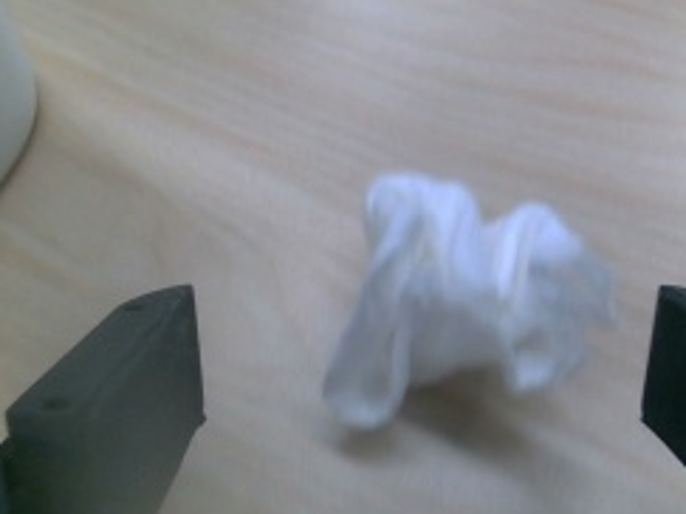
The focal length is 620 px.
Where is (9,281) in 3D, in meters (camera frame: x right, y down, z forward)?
(-0.093, 0.007, 0.176)

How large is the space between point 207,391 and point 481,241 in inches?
3.03

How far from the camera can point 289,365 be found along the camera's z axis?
15.5cm

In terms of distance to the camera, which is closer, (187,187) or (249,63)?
(187,187)

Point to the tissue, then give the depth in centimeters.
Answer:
(464, 295), 12.0 centimeters

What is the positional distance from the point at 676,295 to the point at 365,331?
5.9cm

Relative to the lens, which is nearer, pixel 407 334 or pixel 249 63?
pixel 407 334

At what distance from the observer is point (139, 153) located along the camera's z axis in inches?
7.79

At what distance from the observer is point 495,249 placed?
12.7 cm

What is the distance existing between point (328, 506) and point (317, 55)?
0.15m

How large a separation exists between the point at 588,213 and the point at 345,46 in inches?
4.05

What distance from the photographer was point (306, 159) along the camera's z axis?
0.19m

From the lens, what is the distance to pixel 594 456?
0.449 feet

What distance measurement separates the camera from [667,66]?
7.95 inches

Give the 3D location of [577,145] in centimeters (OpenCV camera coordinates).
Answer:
(7.2, -3.4, 18.7)

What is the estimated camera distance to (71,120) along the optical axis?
0.21 metres

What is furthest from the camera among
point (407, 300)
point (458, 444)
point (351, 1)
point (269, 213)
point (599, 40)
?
point (351, 1)

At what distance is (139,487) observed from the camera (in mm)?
75
